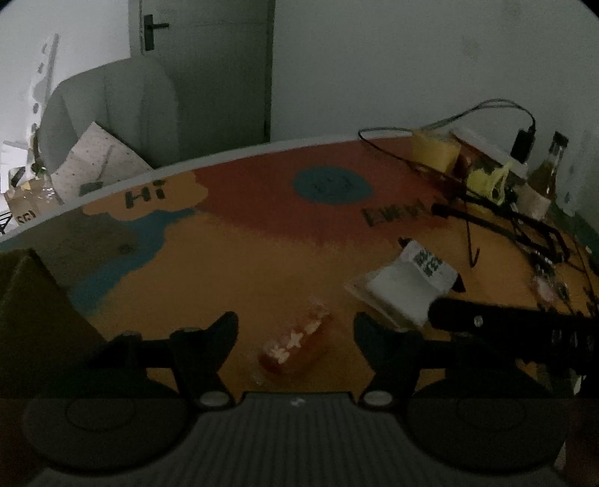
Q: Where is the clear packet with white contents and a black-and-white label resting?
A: It is lying on the painted table.
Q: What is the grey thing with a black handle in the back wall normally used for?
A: Entering or leaving the room
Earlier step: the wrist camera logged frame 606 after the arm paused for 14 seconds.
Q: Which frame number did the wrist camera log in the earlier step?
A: Frame 606
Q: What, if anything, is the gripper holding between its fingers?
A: Nothing
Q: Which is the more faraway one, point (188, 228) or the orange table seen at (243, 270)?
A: point (188, 228)
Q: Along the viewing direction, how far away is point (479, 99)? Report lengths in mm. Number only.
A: 558
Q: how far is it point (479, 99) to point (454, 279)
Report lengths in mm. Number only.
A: 696
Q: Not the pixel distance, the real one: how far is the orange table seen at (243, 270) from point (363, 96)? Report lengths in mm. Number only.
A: 1032
